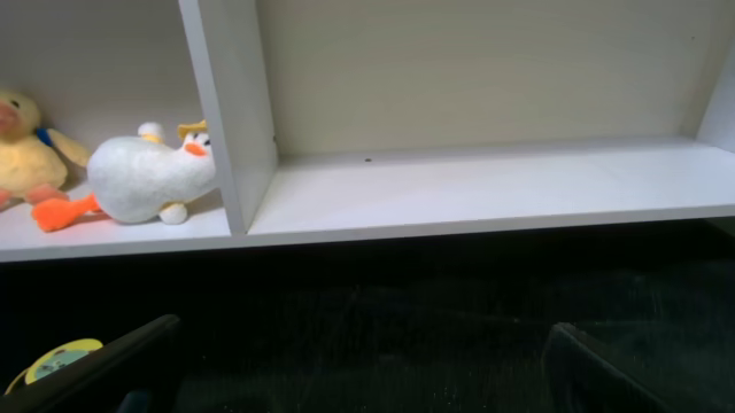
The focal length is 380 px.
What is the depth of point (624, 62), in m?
0.451
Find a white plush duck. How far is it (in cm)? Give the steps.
Pixel: (147, 179)
Endpoints: (120, 138), (125, 222)
Size in pixels = sqrt((125 - 120)^2 + (222 - 138)^2) = 84 px
Real size: about 7.4 cm
Distance from the camera = focal length * real size / size in pixels = 380 * 7.4 / 84 = 33.5 cm
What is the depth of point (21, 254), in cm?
31.7
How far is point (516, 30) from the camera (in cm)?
42.7
